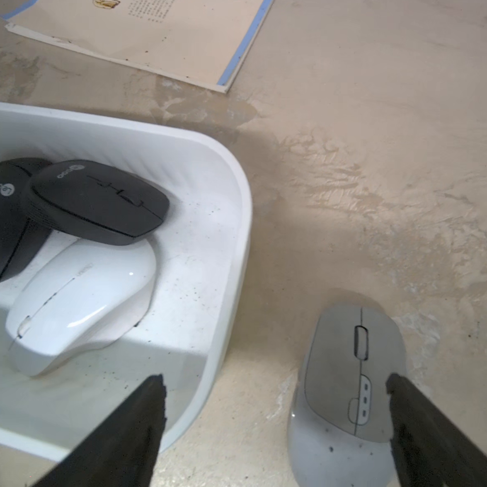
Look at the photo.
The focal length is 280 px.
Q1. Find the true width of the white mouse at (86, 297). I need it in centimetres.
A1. roughly 6.8 cm

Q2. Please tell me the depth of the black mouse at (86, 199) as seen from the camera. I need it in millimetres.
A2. That's 188 mm.

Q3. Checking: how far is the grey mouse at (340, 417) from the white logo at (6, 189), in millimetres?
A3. approx 275 mm

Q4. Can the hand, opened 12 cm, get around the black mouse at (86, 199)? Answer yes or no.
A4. Yes.

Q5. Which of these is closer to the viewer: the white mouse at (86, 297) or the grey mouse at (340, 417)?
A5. It's the grey mouse.

